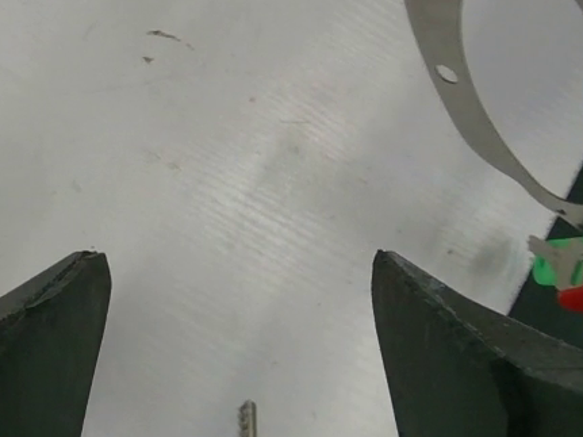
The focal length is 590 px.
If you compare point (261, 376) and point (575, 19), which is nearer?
point (261, 376)

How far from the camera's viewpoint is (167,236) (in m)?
0.306

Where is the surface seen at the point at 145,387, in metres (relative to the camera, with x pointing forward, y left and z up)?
(0.298, 0.075, -0.086)

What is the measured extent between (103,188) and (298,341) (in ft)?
0.425

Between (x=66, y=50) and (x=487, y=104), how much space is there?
9.14 inches

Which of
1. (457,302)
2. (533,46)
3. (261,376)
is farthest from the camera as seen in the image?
(533,46)

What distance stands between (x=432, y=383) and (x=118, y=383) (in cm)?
22.9

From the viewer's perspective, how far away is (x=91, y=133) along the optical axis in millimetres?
307

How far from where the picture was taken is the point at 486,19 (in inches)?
13.09

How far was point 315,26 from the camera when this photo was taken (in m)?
0.322

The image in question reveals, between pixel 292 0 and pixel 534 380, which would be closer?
pixel 534 380

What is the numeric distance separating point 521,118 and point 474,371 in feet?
0.899

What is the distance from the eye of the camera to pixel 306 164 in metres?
0.316

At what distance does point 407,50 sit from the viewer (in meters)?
0.326

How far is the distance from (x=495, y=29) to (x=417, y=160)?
0.290ft

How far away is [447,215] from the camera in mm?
321

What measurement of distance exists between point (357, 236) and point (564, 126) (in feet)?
0.427

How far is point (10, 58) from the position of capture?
306 millimetres

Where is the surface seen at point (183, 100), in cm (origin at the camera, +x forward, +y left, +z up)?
(31.2, 5.9, 6.4)

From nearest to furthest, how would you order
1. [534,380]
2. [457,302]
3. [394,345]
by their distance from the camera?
1. [534,380]
2. [457,302]
3. [394,345]

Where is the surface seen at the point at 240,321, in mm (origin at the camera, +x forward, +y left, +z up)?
(305, 27, -53)

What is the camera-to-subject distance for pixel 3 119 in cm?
30.3

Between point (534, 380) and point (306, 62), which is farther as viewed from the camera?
point (306, 62)
